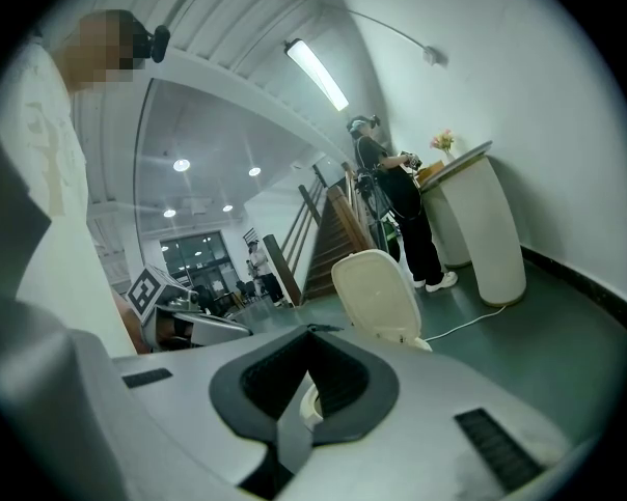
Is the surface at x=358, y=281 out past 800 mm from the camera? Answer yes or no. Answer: no
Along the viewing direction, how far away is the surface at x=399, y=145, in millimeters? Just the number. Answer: 2820
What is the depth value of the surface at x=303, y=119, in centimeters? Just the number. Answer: 198.7
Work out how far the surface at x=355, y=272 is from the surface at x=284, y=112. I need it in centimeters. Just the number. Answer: 237.5
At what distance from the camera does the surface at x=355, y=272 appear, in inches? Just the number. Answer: 14.7
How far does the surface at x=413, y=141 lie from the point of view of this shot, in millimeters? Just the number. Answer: 1849
